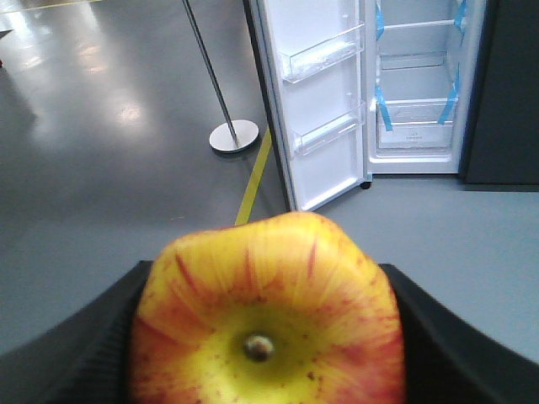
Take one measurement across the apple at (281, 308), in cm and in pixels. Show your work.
Physical span ≈ 5.8 cm
Opposite edges: (137, 308), (397, 308)
Span in the image = 397 - 137 = 260 px
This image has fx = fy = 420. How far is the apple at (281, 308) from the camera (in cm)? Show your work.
Distance from the camera = focal length × physical span / span in the image = 420 × 5.8 / 260 = 9.4 cm
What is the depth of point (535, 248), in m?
1.425
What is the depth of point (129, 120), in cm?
261.5
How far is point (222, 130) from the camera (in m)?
2.281
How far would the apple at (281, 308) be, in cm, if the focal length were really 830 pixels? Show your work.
Distance from the camera = focal length × physical span / span in the image = 830 × 5.8 / 260 = 18.5 cm
